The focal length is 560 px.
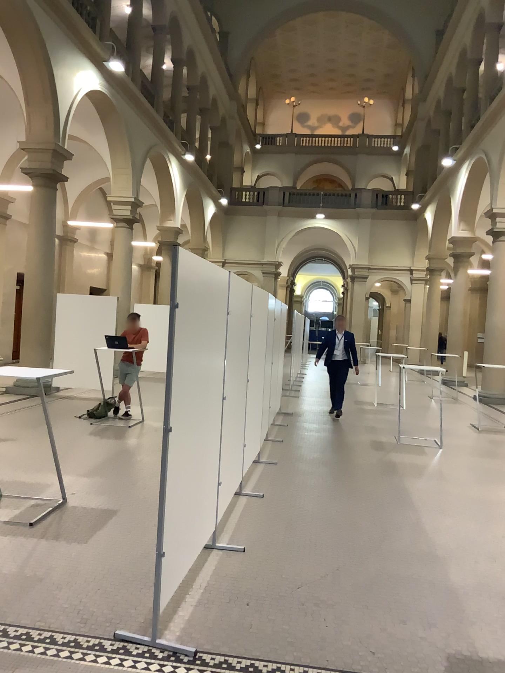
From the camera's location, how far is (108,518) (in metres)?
4.29

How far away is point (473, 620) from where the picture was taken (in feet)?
10.1

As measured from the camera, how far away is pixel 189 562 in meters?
3.17

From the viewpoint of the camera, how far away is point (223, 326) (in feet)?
12.7

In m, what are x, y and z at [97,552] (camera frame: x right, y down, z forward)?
(-1.02, 1.47, 3.68)

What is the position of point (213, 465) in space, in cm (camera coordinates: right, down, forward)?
(-26, 93, 380)

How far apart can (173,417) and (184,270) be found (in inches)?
30.6

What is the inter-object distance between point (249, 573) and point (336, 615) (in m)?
0.64

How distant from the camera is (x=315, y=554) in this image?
381 centimetres

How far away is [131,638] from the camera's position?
2.67 meters

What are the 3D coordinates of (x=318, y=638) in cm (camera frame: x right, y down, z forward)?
(34, 157, 282)

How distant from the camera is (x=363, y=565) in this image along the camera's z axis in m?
3.69

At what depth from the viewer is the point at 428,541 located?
13.6 feet

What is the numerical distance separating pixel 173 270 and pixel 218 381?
3.95 feet

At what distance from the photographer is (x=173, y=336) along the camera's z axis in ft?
9.39
